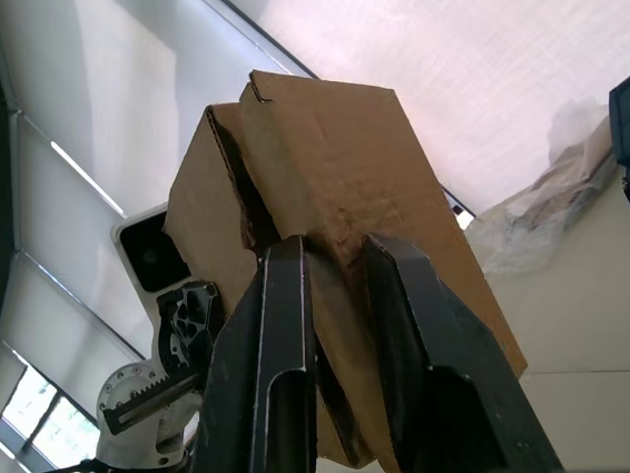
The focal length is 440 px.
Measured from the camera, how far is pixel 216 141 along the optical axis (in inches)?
4.74

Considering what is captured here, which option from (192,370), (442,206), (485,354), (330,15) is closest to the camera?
(485,354)

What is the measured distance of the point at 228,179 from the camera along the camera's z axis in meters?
0.12

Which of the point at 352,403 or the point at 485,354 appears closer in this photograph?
the point at 485,354

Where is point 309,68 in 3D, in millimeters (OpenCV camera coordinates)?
(-13, -397, 1006)

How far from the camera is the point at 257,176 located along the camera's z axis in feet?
0.38

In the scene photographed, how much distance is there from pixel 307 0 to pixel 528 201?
2.054 feet

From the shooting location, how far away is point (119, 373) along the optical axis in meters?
0.30

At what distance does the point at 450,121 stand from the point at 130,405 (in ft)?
2.93

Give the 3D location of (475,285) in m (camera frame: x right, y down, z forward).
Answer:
(0.048, 0.015, 0.131)

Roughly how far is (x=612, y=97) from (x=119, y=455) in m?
0.59

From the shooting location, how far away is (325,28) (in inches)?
36.10

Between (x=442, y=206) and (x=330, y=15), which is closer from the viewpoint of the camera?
(x=442, y=206)

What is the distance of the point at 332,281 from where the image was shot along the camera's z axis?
102mm

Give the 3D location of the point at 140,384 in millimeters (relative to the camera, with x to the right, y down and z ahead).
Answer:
(-115, 97, 283)

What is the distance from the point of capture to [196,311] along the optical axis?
0.19 meters

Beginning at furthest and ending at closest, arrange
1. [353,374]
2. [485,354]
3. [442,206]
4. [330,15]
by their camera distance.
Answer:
[330,15], [442,206], [353,374], [485,354]

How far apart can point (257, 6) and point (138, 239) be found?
88.3 centimetres

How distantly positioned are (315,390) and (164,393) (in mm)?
162

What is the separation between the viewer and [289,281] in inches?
3.05

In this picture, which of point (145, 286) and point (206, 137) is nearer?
point (206, 137)

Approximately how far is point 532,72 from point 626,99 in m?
0.36

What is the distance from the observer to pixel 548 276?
47.1 cm
